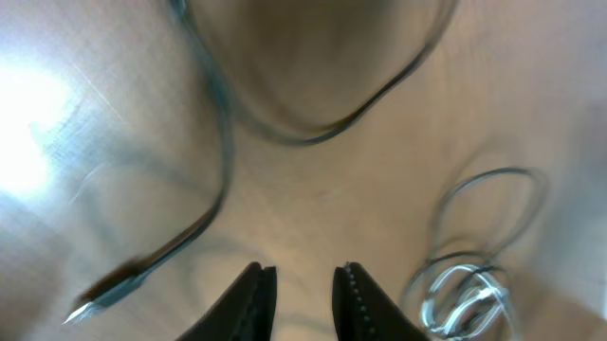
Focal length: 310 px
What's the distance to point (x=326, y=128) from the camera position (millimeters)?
Its depth is about 219 mm.

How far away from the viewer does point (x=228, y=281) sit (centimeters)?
Around 22.6 cm.

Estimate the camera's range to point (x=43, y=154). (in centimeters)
I'd estimate 15.0 cm.

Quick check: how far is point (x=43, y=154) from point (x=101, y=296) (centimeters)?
It's about 9.3 cm.

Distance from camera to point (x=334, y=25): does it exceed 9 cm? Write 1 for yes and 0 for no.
1

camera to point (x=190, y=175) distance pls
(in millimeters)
187 mm from the camera.

